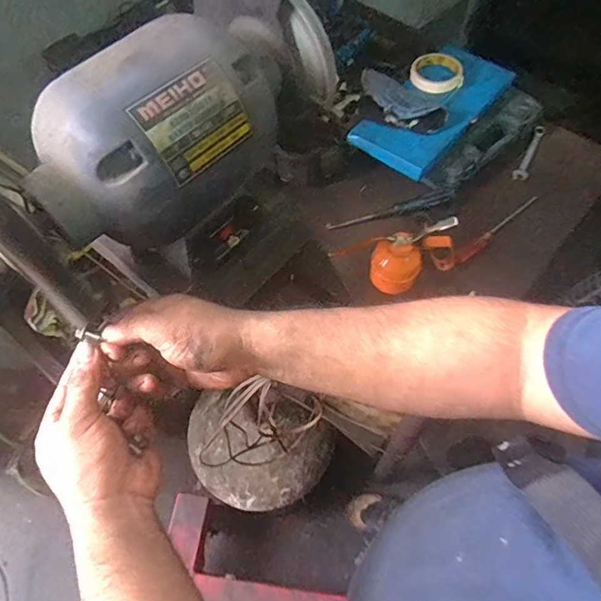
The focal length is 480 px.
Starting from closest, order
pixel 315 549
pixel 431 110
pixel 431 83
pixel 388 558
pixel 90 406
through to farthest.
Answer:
pixel 90 406 → pixel 388 558 → pixel 431 110 → pixel 431 83 → pixel 315 549

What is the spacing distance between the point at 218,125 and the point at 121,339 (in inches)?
6.82

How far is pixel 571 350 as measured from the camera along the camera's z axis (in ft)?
1.02

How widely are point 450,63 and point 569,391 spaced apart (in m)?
0.80

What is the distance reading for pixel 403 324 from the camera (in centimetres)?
36.5

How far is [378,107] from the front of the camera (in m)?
0.83

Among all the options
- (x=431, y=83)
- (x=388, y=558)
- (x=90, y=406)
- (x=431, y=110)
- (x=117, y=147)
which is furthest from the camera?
(x=431, y=83)

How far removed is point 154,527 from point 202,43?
0.34 m

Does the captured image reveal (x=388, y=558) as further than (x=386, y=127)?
No

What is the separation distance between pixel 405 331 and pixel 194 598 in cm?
23.2

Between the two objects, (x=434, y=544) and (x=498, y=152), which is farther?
(x=498, y=152)

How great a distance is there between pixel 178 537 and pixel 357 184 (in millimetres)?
941

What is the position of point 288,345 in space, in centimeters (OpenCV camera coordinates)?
(-0.9, 3.3, 35.9)

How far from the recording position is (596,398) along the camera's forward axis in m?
0.30

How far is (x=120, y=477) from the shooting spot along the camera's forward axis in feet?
1.11

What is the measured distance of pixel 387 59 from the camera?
104.9 cm

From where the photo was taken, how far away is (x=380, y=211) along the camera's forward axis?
33.17 inches

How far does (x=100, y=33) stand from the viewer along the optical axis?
1.10 m

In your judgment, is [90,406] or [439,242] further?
[439,242]

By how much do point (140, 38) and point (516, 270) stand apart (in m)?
0.67

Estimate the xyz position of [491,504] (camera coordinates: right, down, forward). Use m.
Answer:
(0.131, 0.140, 0.335)

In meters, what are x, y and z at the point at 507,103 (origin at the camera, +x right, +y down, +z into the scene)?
(0.397, -0.379, 0.904)

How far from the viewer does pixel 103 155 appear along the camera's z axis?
0.31 metres
